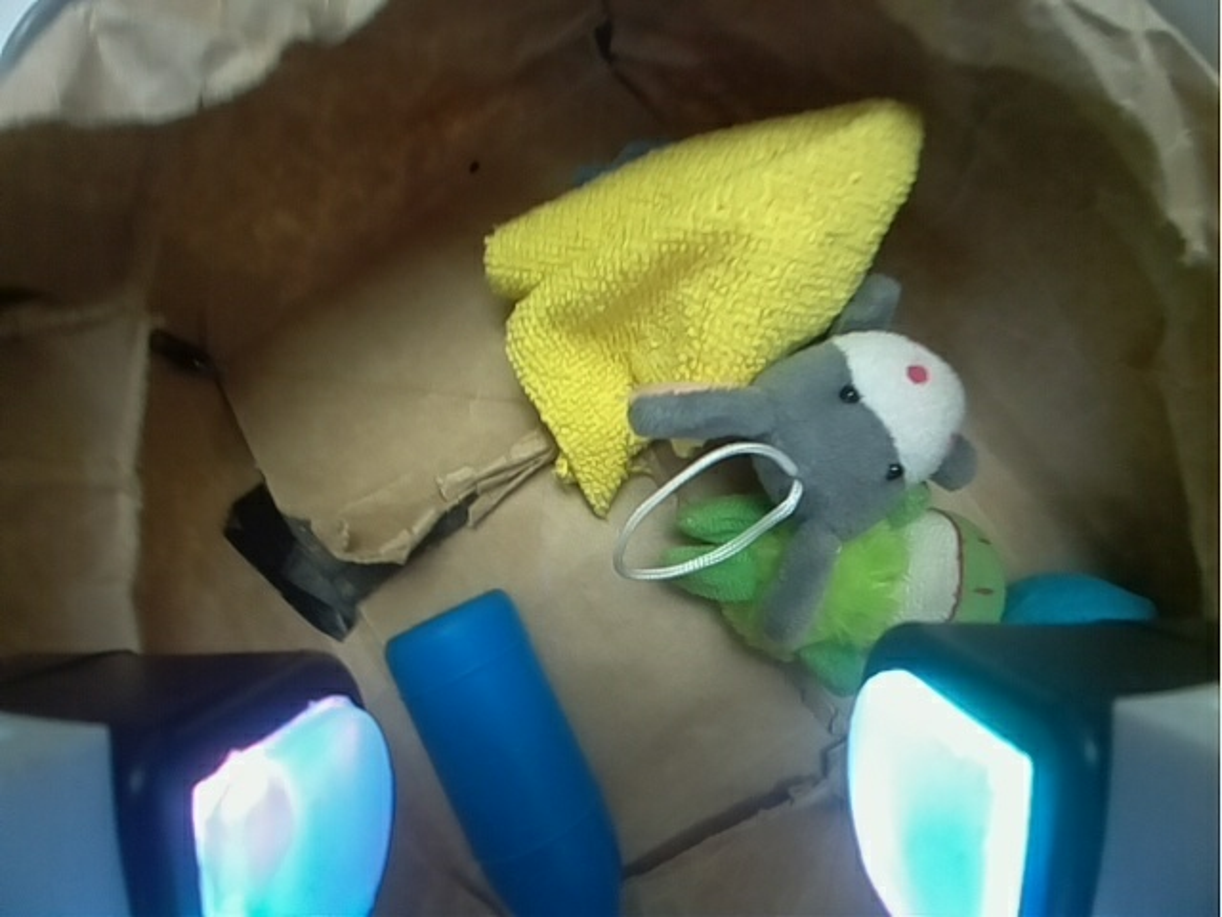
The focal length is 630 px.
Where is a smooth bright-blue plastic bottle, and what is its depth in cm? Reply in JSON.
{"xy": [506, 765], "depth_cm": 13.9}
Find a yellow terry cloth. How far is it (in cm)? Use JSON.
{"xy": [726, 266], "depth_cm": 11.6}
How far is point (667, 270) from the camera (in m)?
0.124
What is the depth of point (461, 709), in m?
0.140
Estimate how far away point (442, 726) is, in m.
0.141
